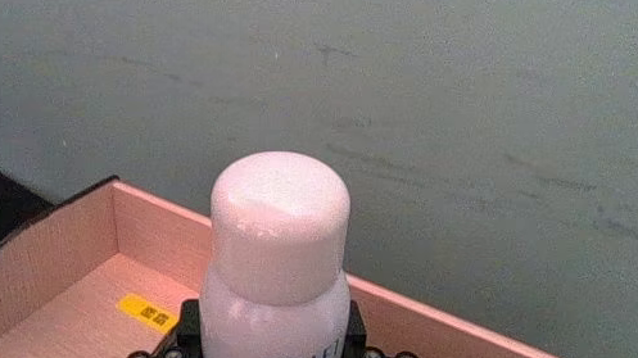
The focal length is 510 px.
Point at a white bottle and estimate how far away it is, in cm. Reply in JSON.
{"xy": [276, 289], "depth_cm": 11.7}
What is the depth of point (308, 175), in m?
0.120
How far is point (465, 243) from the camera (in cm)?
28.1
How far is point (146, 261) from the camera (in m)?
0.324
